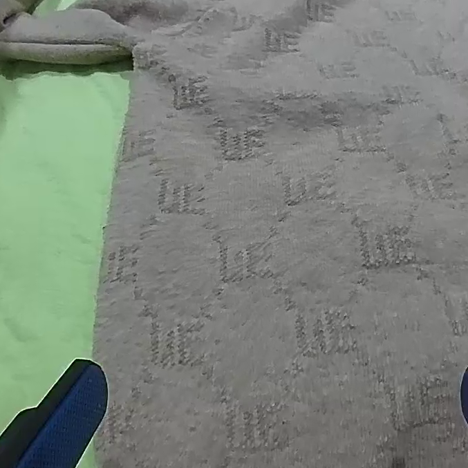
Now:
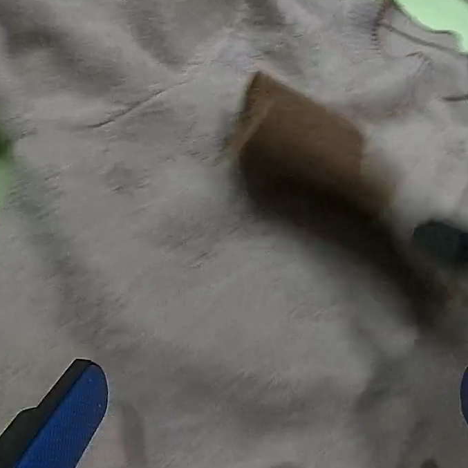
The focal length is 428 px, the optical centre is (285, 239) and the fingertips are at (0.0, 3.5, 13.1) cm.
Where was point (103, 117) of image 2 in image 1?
[183, 29]
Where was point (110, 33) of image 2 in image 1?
out of view
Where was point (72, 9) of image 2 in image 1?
out of view
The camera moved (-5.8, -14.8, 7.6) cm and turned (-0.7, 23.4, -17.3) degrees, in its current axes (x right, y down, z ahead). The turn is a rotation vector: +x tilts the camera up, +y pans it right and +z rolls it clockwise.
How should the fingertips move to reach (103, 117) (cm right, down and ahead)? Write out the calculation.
Match in image 1: (183, 29)
Lens distortion: too large to triangulate
Depth by eye ≈ 17.9 cm
Right of the camera ≈ -8.4 cm
Down from the camera ≈ -5.6 cm
From the fingertips = (right, down, depth) - fingertips = (-8.4, -5.6, 17.9) - (0.0, 3.5, 13.1) = (-8.4, -9.1, 4.8) cm
Between the fingers? no
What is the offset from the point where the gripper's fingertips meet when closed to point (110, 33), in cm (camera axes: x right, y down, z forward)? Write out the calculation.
Match in image 1: out of view, so can't triangulate
Depth by eye ≈ 18.5 cm
Right of the camera ≈ -8.8 cm
Down from the camera ≈ -10.4 cm
From the fingertips = (right, down, depth) - fingertips = (-8.8, -10.4, 18.5) - (0.0, 3.5, 13.1) = (-8.8, -13.9, 5.4) cm
Between the fingers? no
